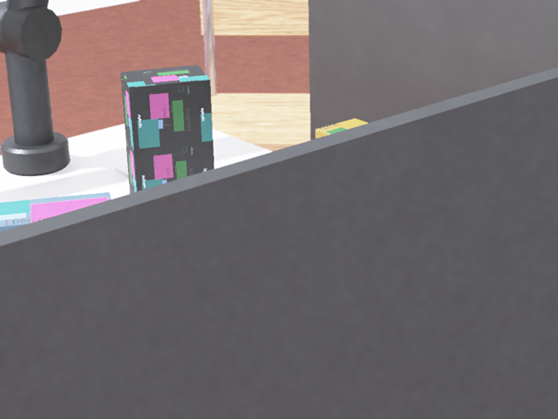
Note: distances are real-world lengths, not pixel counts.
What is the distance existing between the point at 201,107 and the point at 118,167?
0.812 feet

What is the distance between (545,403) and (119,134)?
748mm

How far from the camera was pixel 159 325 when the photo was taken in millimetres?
804

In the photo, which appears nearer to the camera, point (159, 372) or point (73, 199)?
point (159, 372)

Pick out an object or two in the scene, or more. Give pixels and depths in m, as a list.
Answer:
- box [167, 125]: 1.289 m

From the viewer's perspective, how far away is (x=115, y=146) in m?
1.595

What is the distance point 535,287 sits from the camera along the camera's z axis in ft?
3.545

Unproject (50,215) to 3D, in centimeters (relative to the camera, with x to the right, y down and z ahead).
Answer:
(-22.7, 0.6, 118.4)

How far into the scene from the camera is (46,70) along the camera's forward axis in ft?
4.860

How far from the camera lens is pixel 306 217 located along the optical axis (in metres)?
0.867

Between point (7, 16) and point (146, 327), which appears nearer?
point (146, 327)

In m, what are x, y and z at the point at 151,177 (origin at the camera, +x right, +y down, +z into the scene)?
(-0.140, -0.035, 1.306)

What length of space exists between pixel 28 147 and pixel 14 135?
0.093ft

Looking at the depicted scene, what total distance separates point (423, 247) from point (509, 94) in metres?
0.145

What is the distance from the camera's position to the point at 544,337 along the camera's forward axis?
1112 millimetres

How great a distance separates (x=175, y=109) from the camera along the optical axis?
1285mm

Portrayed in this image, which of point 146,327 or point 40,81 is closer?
point 146,327

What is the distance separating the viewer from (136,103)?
50.06 inches
